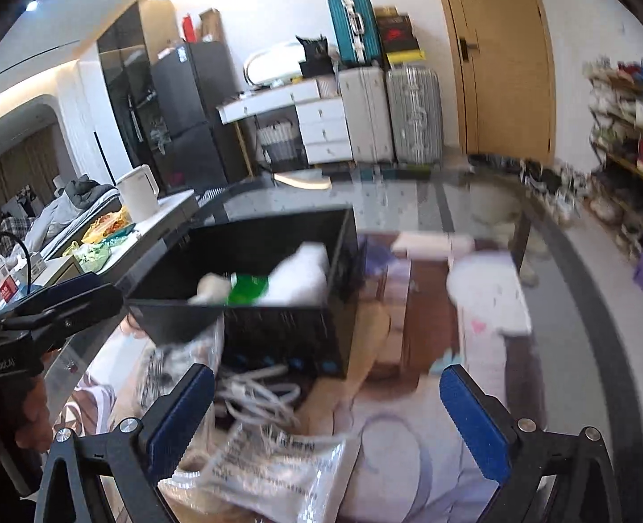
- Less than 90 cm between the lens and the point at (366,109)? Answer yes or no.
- No
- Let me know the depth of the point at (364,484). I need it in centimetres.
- The distance between the lens and the point at (364,484) is 12.1 cm.
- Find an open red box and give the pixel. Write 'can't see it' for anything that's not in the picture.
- can't see it
